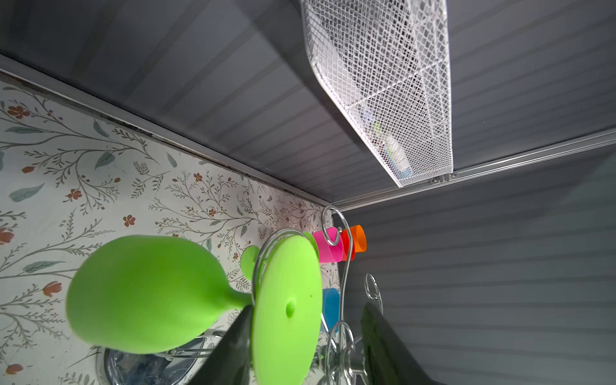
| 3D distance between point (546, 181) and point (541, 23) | 558 mm. |
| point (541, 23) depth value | 306 mm. |
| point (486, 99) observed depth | 443 mm. |
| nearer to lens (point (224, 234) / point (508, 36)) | Point (508, 36). |
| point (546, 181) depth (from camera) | 654 mm. |
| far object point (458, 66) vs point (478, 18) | Point (458, 66). |
